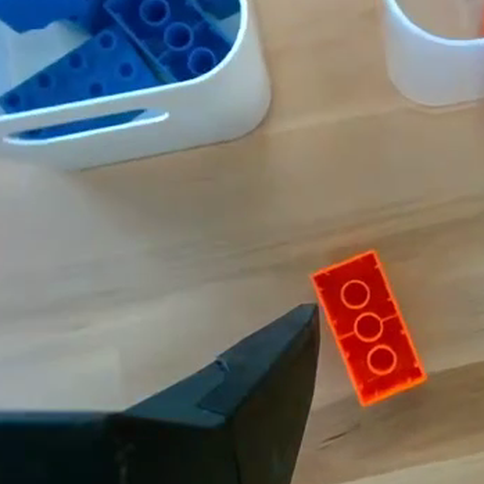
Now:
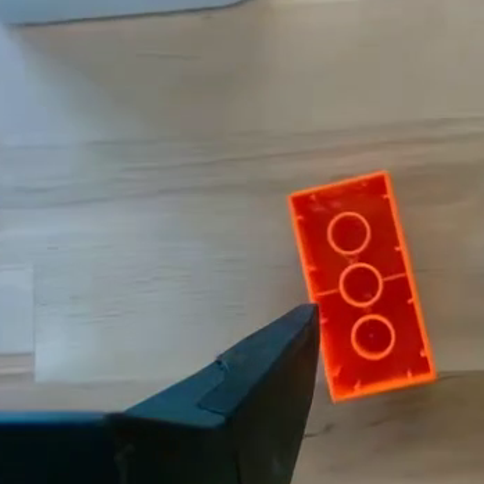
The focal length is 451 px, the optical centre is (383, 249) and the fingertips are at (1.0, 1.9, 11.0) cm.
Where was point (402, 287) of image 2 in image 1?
[395, 323]
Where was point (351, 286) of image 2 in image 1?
[362, 328]
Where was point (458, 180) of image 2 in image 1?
[419, 241]
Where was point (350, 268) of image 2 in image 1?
[359, 317]
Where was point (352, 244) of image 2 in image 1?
[359, 301]
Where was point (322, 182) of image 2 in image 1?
[329, 260]
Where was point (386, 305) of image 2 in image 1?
[387, 337]
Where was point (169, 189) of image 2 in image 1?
[213, 278]
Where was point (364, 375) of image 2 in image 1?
[379, 385]
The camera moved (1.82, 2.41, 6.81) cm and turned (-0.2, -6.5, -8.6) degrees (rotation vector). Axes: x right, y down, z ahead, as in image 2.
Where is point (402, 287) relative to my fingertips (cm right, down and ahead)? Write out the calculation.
Match in image 1: (395, 323)
Lens distortion: small
With the camera's turn undone = (395, 323) rotated by (0.2, 6.5, 8.6) degrees = (435, 327)
Disparity in y = 327 - 287 = 40 px
Pixels from centre = 327 - 249 = 78 px
Depth = (focal length * move down - pixels from centre * move ahead) / disparity = (451 * 2.41 - 78 * 6.81) / 40 = (1086.91 - 531.18) / 40 = 555.73 / 40 = 13.9 cm
Right of the camera = (x - centre x) * depth / focal length = (402 - 383) * 13.9 / 451 = 0.6 cm
Down from the camera = (y - centre y) * depth / focal length = (287 - 249) * 13.9 / 451 = 1.2 cm
Offset = (right, down, depth) - fingertips = (0.6, 1.2, 13.9) - (1.0, 1.9, 11.0) = (-0.4, -0.7, 2.9) cm
If I closed now, would that point be between the fingertips? no
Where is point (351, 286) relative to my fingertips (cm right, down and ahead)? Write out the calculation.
Match in image 1: (362, 328)
Lens distortion: small
With the camera's turn undone = (362, 328) rotated by (0.2, 6.5, 8.6) degrees = (402, 326)
Disparity in x = 402 - 351 = 51 px
Pixels from centre = 402 - 383 = 19 px
Depth = (focal length * move right - pixels from centre * move ahead) / disparity = (451 * 1.82 - 19 * 6.81) / 51 = (820.82 - 129.39) / 51 = 691.43 / 51 = 13.6 cm
Right of the camera = (x - centre x) * depth / focal length = (351 - 383) * 13.6 / 451 = -1.0 cm
Down from the camera = (y - centre y) * depth / focal length = (286 - 249) * 13.6 / 451 = 1.1 cm
Offset = (right, down, depth) - fingertips = (-1.0, 1.1, 13.6) - (1.0, 1.9, 11.0) = (-2.0, -0.8, 2.6) cm
If I closed now, would that point be between the fingertips? no
